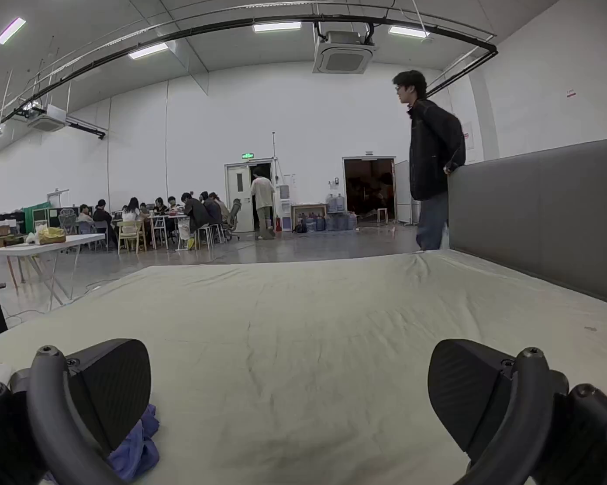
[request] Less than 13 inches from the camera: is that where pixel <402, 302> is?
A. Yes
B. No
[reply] B
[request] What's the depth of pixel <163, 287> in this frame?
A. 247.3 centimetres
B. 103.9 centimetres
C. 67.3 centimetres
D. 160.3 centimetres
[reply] B
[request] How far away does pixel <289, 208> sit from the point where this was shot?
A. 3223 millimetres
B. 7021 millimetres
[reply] B
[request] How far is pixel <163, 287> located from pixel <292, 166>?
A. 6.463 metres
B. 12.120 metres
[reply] A
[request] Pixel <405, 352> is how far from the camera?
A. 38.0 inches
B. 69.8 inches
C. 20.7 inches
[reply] C
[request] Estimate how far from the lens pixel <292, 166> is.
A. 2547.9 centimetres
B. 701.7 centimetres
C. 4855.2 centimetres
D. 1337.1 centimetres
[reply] B
